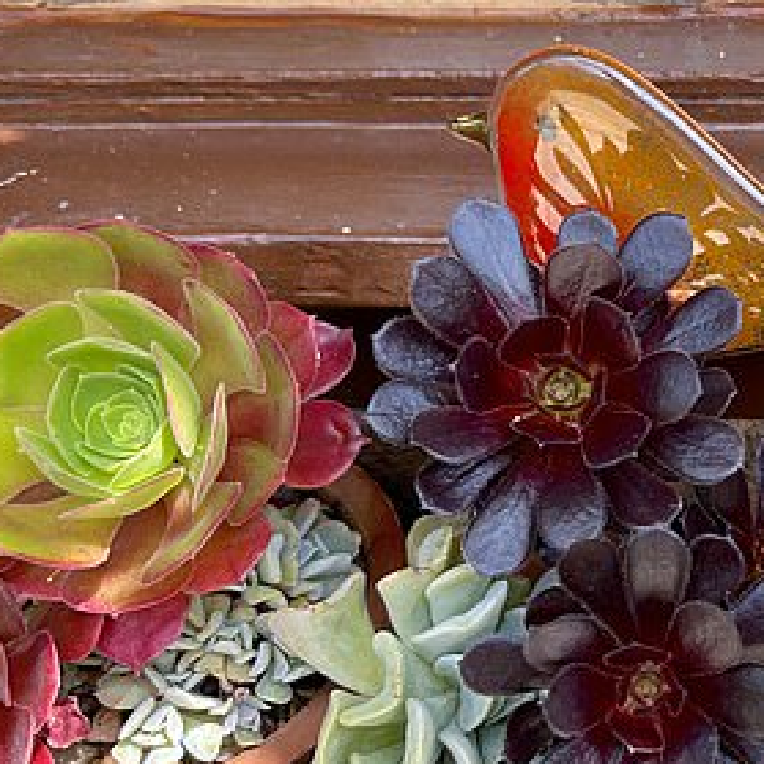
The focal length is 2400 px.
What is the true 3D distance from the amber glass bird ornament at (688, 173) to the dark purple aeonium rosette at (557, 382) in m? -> Somewhere around 0.064 m.
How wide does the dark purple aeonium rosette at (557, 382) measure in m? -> The dark purple aeonium rosette at (557, 382): about 0.094 m.
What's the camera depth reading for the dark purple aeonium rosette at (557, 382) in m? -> 0.605 m, roughly.
